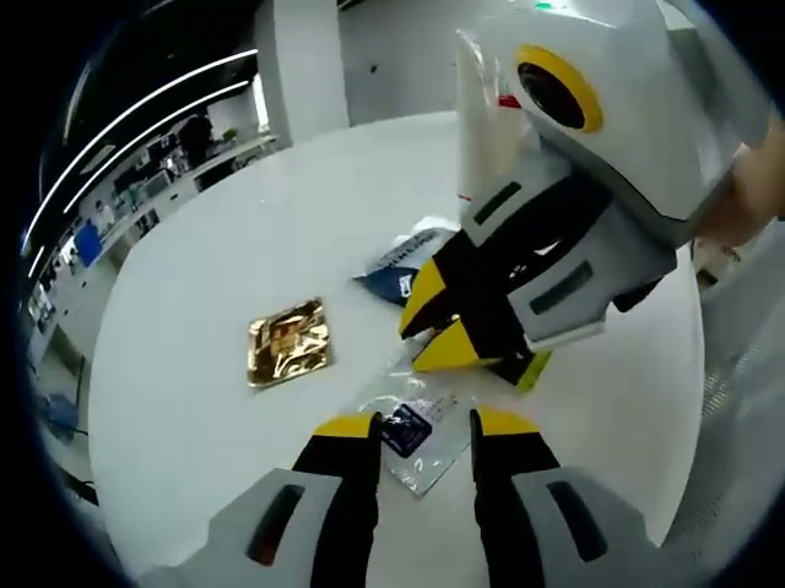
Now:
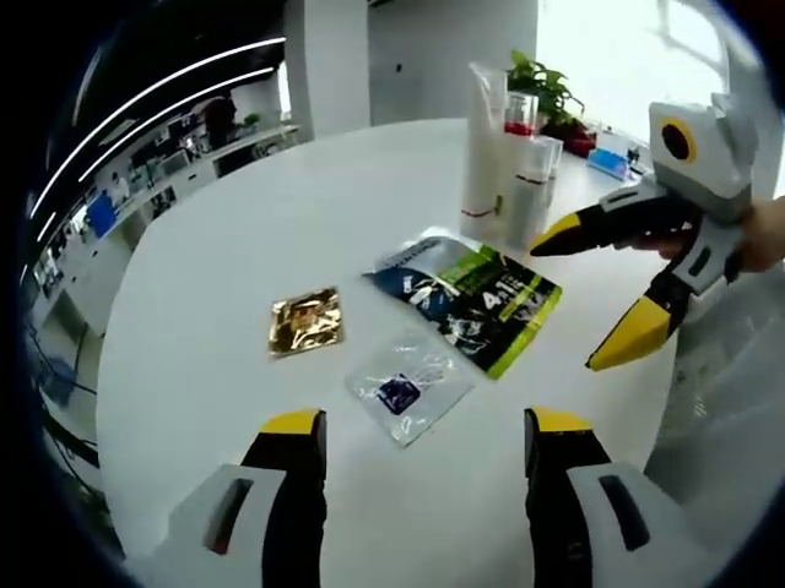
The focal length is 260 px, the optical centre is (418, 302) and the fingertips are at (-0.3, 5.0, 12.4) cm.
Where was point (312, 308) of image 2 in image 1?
[294, 325]
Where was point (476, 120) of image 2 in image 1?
[469, 97]
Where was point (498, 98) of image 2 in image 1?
[490, 67]
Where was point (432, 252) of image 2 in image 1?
[430, 246]
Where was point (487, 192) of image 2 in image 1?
[485, 172]
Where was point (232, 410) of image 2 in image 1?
[215, 455]
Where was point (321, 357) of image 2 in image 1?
[309, 385]
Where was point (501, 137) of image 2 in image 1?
[495, 112]
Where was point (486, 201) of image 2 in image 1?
[485, 183]
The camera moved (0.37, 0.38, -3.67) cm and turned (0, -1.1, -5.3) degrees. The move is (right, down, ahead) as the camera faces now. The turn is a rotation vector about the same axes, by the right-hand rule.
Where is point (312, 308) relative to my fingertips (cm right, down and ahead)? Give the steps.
Match in image 1: (294, 325)
Lens distortion: too large to triangulate
Estimated depth ≈ 21.2 cm
Right of the camera ≈ -9.1 cm
Down from the camera ≈ 0.6 cm
Offset = (right, down, depth) − fingertips = (-9.1, 0.6, 21.2) − (-0.3, 5.0, 12.4) = (-8.8, -4.4, 8.8) cm
Would the fingertips close on that exact spot? no
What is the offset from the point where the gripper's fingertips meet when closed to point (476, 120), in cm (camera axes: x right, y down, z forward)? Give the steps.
Match in image 1: (469, 97)
Lens distortion: too large to triangulate
Estimated depth ≈ 18.0 cm
Right of the camera ≈ 5.0 cm
Down from the camera ≈ -15.7 cm
Offset = (right, down, depth) − fingertips = (5.0, -15.7, 18.0) − (-0.3, 5.0, 12.4) = (5.3, -20.7, 5.6) cm
Would the fingertips close on that exact spot? no
